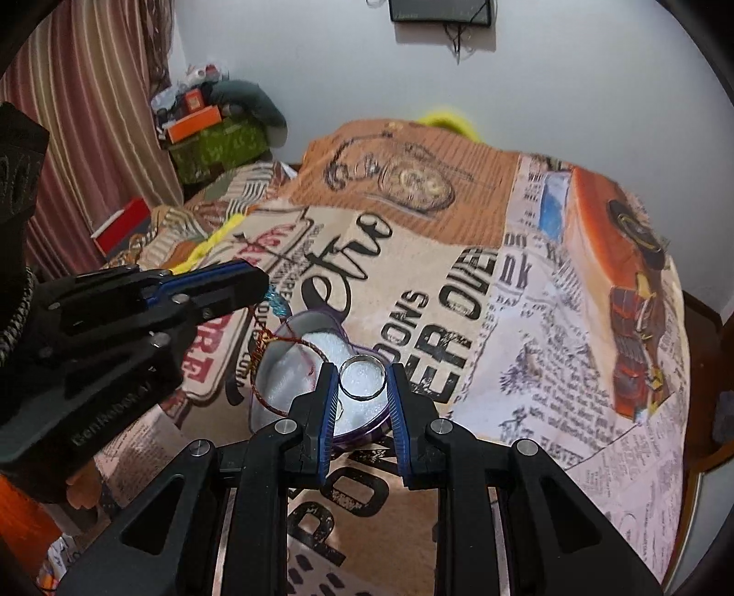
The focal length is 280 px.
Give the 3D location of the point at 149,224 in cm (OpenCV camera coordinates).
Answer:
(-75.3, -28.5, 79.5)

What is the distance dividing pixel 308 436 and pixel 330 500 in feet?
0.30

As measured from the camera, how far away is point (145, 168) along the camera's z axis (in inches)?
46.48

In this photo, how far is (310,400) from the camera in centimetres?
9.4

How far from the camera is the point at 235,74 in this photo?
3.779 feet

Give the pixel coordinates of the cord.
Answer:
(264, 337)

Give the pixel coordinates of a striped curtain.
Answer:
(92, 114)

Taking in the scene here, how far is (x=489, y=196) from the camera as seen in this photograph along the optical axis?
1.453ft

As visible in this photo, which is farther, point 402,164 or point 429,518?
point 402,164

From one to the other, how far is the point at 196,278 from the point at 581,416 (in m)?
0.27

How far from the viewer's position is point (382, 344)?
0.22 metres

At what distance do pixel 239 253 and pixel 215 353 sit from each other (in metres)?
0.13

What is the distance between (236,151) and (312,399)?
159.0cm

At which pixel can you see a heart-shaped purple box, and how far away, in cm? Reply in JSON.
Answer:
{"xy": [293, 366], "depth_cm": 19.4}

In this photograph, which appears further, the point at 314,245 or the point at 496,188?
the point at 496,188

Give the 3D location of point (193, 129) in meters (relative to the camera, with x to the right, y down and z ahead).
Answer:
(-0.803, -0.852, 1.021)

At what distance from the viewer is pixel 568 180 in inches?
15.99

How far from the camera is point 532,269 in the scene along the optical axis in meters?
0.26

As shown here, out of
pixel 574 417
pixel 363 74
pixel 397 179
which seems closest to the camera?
pixel 574 417

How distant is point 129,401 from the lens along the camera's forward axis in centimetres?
5.6

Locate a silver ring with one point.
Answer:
(362,378)
